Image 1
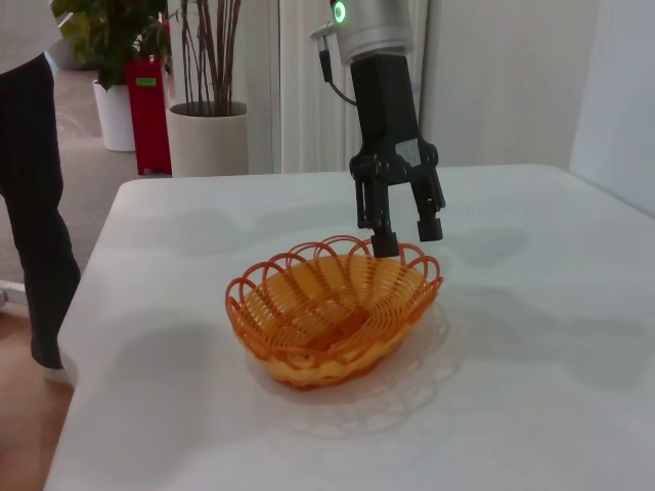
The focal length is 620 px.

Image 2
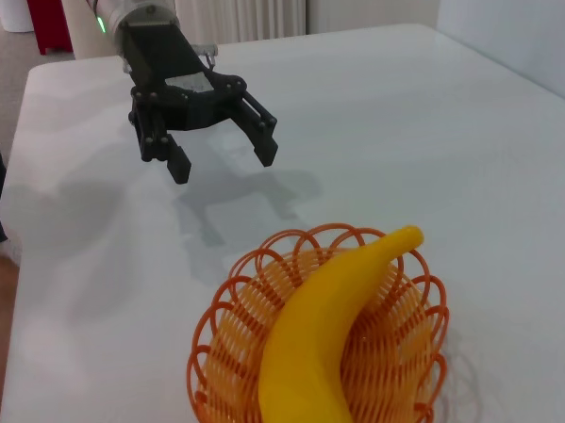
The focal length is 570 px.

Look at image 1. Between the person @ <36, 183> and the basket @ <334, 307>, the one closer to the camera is the basket.
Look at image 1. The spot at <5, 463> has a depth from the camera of 1.195 m.
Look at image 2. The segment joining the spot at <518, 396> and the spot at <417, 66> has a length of 0.538 m.
